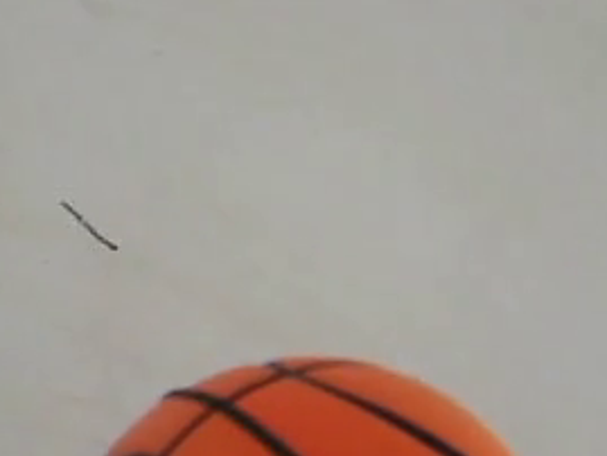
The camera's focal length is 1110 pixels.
Question: Estimate the distance that separates point (19, 233) and point (585, 427).
[A] 56 millimeters [B] 211 millimeters [C] 109 millimeters
Answer: B

Question: From this vantage point, how far off is point (456, 299)?
[A] 390 millimeters [B] 185 millimeters [C] 1726 millimeters [D] 820 millimeters
Answer: A

Question: In this picture, how far from the camera is point (127, 269)?
[A] 118 millimeters [B] 204 millimeters [C] 68 millimeters [D] 354 millimeters
Answer: D

Question: Depth reading at point (585, 427)?
[A] 401 millimeters [B] 72 millimeters [C] 226 millimeters [D] 128 millimeters
Answer: A

Question: What is the distance between the camera and point (258, 283)?
[A] 368 millimeters [B] 683 millimeters
Answer: A

Question: Would point (125, 170) be more than 140 millimeters from the camera in this shot?
[A] Yes [B] No
Answer: A

